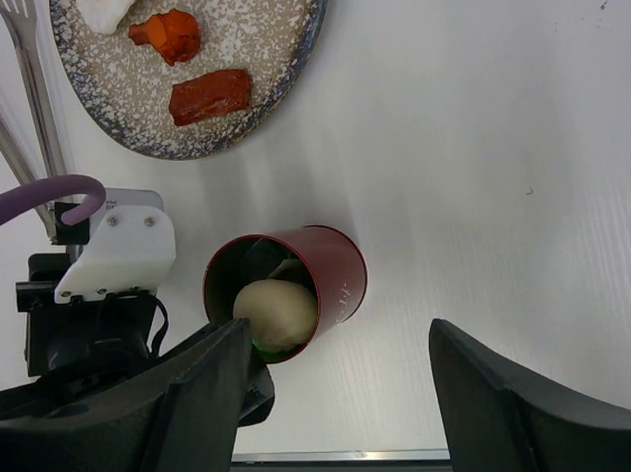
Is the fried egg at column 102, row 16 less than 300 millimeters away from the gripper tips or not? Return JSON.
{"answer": false}

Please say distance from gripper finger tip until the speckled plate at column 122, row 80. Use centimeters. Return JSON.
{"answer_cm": 37.2}

